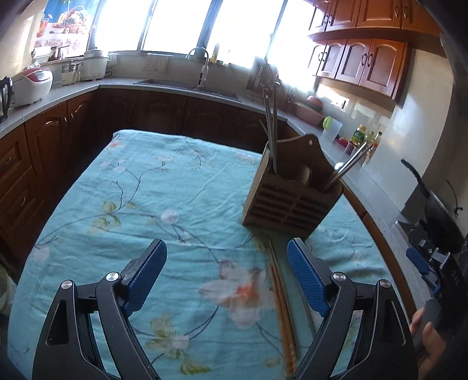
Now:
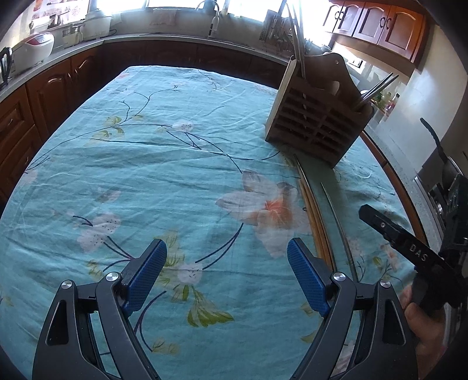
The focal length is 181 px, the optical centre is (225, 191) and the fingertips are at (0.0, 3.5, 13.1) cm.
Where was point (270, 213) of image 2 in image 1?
[241, 297]
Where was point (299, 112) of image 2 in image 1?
[271, 202]
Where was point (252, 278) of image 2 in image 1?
[224, 344]
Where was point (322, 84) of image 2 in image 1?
[294, 171]
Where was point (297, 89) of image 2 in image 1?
[269, 184]
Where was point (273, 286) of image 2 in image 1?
[240, 349]
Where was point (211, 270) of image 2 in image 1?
[195, 340]
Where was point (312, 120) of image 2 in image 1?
[283, 207]
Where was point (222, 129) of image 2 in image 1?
[203, 219]
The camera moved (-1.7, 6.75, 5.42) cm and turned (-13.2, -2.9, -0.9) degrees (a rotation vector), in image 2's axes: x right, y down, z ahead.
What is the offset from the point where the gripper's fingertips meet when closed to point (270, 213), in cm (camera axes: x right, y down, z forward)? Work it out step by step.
Same point in image 1: (241, 297)
Lens distortion: too large to triangulate
Depth: about 18.7 cm
Right of the camera: about 4.9 cm
Down from the camera: about 2.4 cm
Offset = (right, down, depth) - fingertips = (4.9, 2.4, 18.7) - (0.0, 3.5, 13.1) = (4.9, -1.1, 5.6) cm
If I closed now, would that point be between the fingertips? no
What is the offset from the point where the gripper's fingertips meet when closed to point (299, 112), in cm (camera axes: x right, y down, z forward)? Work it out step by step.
Same point in image 1: (271, 202)
Lens distortion: too large to triangulate
Depth: about 22.9 cm
Right of the camera: about 10.8 cm
Down from the camera: about -11.4 cm
Offset = (right, down, depth) - fingertips = (10.8, -11.4, 22.9) - (0.0, 3.5, 13.1) = (10.8, -14.9, 9.8) cm
If I closed now, would that point be between the fingertips? no
